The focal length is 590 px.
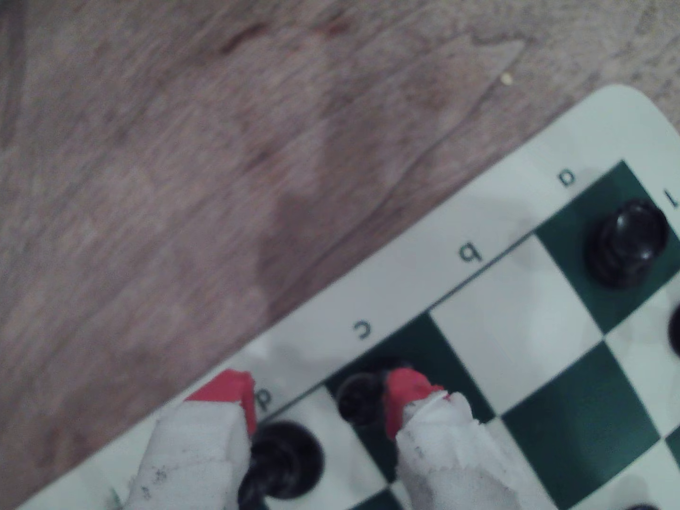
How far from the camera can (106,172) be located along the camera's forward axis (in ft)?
0.69

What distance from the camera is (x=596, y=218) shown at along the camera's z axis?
15.6 cm

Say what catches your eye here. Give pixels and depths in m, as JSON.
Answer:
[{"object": "black rook", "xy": [628, 240], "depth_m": 0.121}, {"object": "black bishop", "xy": [359, 399], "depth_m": 0.149}]

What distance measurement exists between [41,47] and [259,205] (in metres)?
0.16

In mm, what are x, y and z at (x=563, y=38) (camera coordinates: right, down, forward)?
(74, -72, 167)

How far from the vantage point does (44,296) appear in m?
0.21

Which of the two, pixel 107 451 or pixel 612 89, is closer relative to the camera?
pixel 612 89

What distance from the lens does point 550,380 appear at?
0.15 meters

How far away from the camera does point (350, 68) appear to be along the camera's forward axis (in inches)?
7.37

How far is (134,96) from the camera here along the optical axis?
21.4 centimetres

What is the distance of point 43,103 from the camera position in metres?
0.23

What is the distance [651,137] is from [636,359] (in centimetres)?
6.8

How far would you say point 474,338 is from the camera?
162 mm

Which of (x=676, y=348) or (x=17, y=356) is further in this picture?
(x=17, y=356)

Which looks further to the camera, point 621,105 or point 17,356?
point 17,356

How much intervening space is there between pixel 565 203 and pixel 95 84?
19.2 centimetres

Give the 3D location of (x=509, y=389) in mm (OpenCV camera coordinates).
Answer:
(48, 38, 157)

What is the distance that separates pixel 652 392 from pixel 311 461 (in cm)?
10.4
